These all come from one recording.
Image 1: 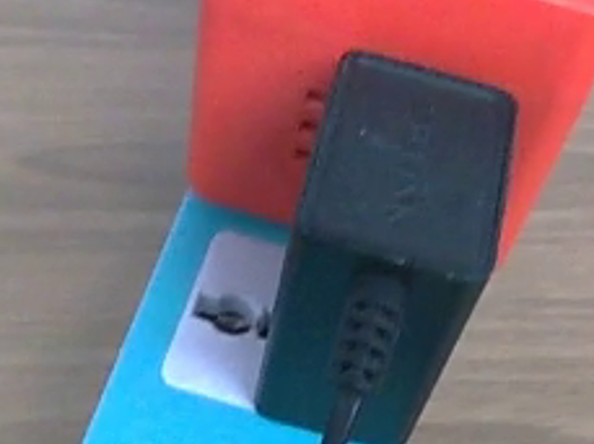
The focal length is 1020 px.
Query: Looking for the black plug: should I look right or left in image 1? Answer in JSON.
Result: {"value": "right"}
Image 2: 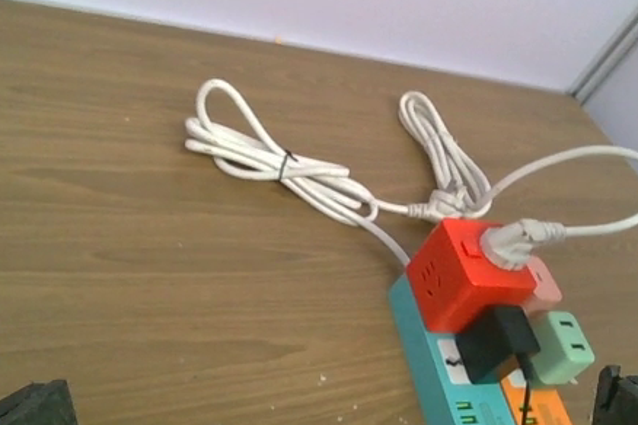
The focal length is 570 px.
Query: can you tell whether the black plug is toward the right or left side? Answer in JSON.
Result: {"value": "right"}
